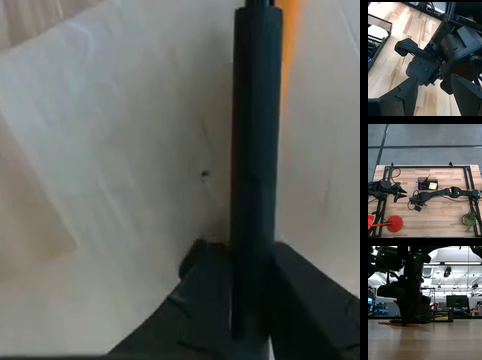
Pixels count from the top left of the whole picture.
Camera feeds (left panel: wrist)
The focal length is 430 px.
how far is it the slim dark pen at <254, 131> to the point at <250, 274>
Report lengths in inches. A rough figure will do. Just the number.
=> 1
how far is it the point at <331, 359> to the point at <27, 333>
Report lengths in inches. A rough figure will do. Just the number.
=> 3
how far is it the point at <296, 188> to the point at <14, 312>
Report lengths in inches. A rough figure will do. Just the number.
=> 3
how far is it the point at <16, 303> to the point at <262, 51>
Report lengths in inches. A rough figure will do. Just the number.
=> 3
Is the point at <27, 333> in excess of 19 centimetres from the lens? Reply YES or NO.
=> NO
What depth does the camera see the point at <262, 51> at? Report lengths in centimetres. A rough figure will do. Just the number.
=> 8
